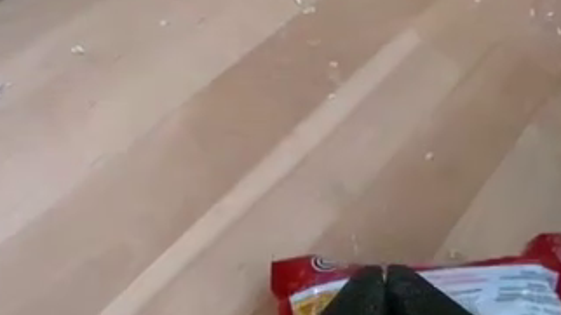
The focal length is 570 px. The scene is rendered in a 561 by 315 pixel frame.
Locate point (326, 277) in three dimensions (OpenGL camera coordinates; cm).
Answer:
(2.0, -5.1, -23.7)

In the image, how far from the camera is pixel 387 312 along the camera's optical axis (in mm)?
84

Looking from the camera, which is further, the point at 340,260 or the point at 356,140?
the point at 356,140

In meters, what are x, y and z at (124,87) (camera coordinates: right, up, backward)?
(-0.074, 0.033, -0.280)

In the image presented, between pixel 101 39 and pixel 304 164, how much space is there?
0.385 ft

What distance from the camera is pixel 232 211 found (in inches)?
10.38

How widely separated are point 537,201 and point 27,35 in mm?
280

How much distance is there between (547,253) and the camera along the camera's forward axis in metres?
0.251

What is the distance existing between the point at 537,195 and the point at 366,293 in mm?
260

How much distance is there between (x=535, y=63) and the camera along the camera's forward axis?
360 mm

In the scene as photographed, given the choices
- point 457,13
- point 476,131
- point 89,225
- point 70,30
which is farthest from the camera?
point 457,13

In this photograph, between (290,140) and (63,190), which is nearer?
(63,190)

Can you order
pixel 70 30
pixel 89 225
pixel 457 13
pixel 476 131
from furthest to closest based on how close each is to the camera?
pixel 457 13 > pixel 476 131 > pixel 70 30 > pixel 89 225

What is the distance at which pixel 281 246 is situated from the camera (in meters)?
0.262

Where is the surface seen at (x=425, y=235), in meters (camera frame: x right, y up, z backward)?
(0.075, -0.040, -0.282)

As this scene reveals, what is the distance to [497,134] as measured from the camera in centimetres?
32.4

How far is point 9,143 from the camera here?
0.833 ft

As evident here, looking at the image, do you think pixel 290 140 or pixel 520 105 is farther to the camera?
pixel 520 105

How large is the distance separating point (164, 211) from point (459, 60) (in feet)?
0.665

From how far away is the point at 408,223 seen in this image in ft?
0.928

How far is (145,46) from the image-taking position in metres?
0.293

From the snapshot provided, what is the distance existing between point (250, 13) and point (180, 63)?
0.176 feet

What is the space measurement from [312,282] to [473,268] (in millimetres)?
70
